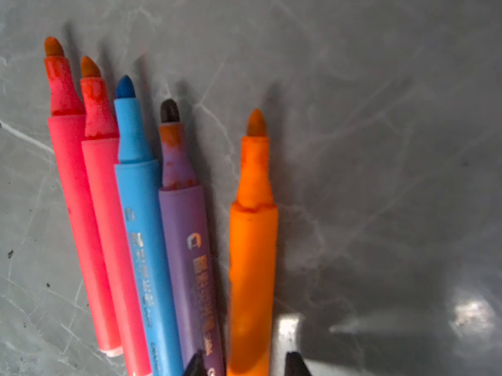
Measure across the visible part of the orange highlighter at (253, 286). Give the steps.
Physical size: about 1.4 cm
Edges: (231, 286), (273, 287)
Apparent size = sqrt((273 - 231)^2 + (287 - 286)^2) = 42 px
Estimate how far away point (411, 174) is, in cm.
7.4
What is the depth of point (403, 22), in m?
0.067
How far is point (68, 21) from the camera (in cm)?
10.6
